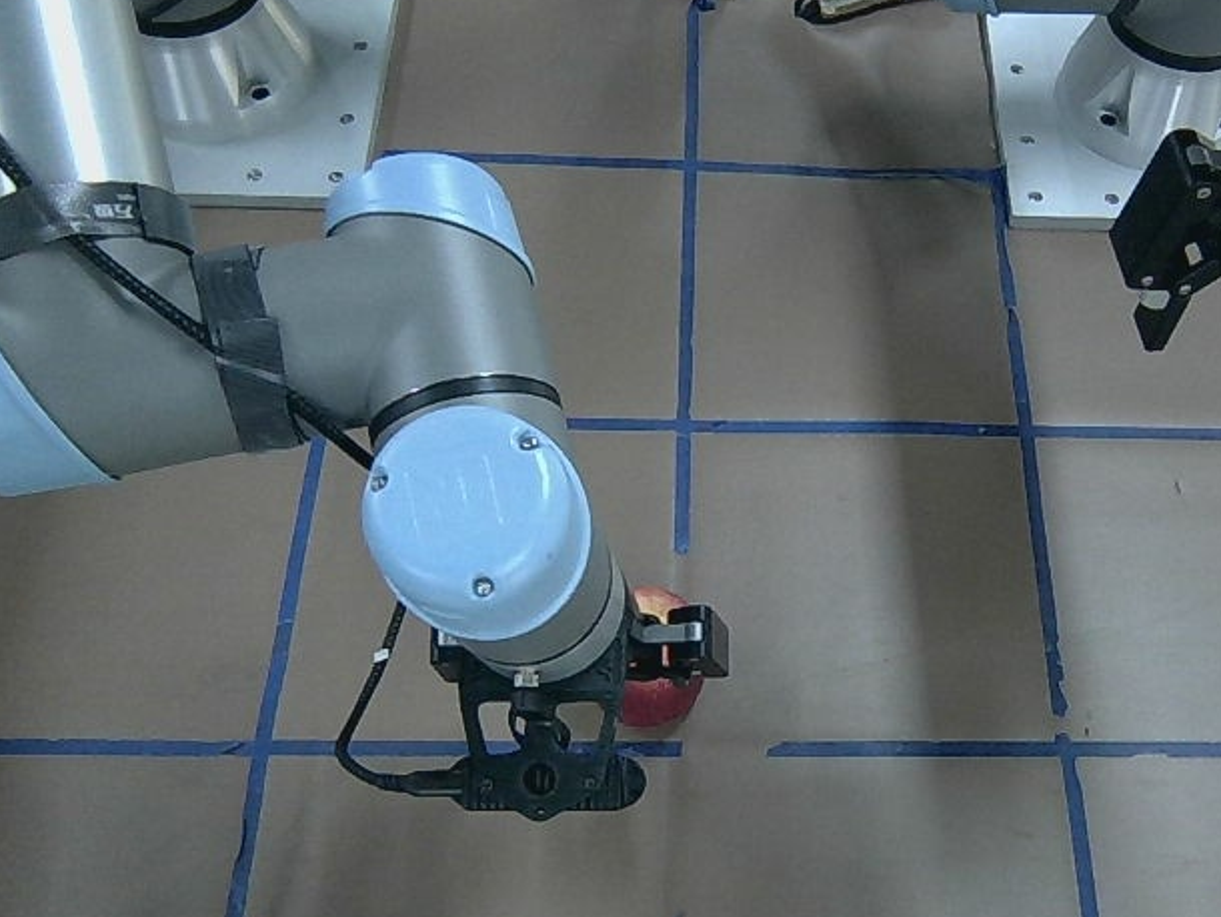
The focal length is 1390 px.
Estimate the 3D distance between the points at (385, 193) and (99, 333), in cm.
11.6
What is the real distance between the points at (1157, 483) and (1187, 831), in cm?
25.0
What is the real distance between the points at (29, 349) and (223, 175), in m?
0.60
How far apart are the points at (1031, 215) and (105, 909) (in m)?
0.79
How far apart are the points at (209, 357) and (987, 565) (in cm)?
54.9
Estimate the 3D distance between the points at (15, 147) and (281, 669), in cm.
42.4
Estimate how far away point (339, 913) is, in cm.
79.7
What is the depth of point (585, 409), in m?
0.98
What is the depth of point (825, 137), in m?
1.11
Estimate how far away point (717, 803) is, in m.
0.84
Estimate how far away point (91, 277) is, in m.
0.51
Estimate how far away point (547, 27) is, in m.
1.16
